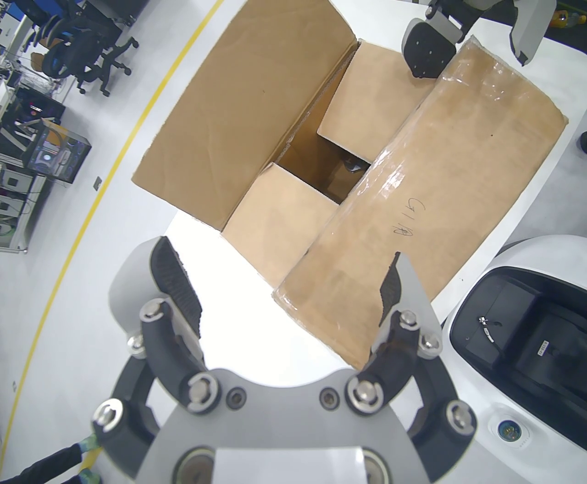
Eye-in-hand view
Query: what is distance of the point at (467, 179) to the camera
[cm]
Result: About 18.9 centimeters.
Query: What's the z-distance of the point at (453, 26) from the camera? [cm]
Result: About 17.4 centimeters.
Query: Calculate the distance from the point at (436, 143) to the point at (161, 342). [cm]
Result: About 25.4 centimeters.
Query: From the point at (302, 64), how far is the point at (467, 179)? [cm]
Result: About 22.4 centimeters.
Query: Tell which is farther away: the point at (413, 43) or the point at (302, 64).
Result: The point at (302, 64).
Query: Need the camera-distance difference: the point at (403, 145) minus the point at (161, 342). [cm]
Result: About 13.6 centimeters.
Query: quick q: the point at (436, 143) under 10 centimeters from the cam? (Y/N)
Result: N.
